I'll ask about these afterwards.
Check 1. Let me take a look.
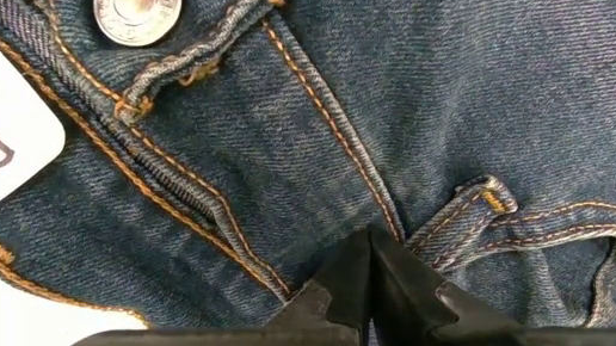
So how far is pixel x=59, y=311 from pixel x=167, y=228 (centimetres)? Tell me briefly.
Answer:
Straight line: 3.3 centimetres.
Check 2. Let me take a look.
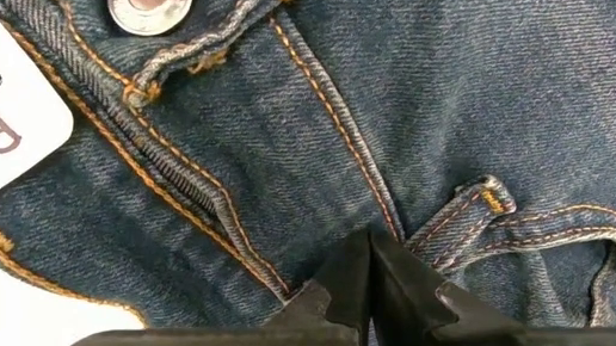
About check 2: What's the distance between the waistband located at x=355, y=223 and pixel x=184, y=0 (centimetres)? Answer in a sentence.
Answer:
It's about 7.0 centimetres.
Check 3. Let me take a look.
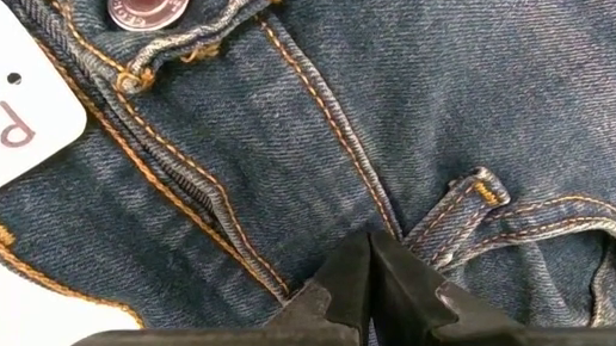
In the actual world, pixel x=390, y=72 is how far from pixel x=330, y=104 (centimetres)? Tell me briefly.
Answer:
About 1.9 centimetres.
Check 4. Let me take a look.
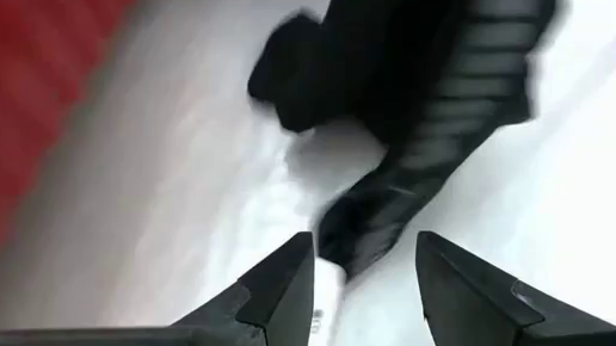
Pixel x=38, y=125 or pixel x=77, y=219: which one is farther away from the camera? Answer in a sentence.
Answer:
Pixel x=77, y=219 lies farther out.
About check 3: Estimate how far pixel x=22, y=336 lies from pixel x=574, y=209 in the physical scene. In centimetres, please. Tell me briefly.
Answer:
Around 16.3 centimetres.
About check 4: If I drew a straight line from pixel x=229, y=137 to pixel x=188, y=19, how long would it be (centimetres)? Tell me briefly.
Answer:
About 11.9 centimetres, straight-line.
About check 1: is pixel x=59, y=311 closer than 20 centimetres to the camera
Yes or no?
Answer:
Yes.
